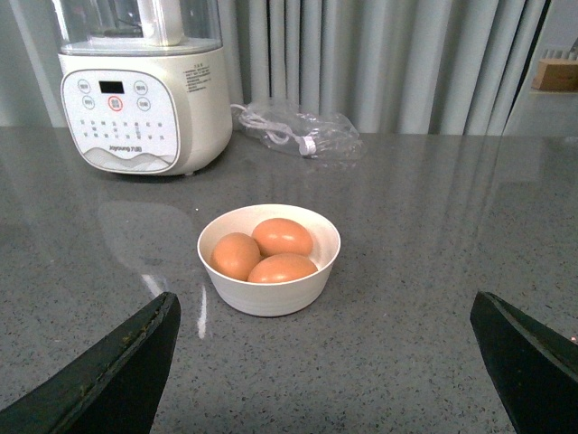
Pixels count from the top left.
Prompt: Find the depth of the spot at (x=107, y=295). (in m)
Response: about 0.309 m

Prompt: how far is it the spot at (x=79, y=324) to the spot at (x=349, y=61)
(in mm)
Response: about 619 mm

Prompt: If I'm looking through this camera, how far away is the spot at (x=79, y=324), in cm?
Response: about 28.0 cm

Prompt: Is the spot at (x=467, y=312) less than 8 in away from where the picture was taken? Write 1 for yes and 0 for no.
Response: 0

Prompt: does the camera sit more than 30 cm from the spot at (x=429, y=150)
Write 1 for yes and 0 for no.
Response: 1

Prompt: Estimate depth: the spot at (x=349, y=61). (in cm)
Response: about 68.0 cm

